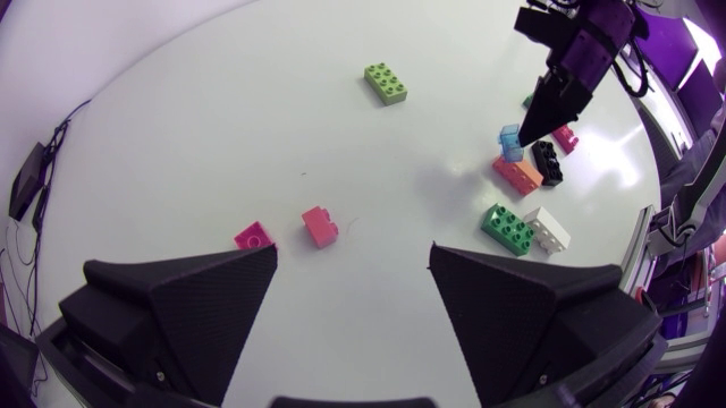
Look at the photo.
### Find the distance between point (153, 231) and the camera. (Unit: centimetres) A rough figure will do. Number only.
25

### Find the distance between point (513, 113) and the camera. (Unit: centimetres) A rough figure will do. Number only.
33

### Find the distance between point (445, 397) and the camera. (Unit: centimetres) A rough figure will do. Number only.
19

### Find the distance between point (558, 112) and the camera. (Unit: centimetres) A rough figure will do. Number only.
17

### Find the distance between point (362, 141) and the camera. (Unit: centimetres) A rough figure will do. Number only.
30

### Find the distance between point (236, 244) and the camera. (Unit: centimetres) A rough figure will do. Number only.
25

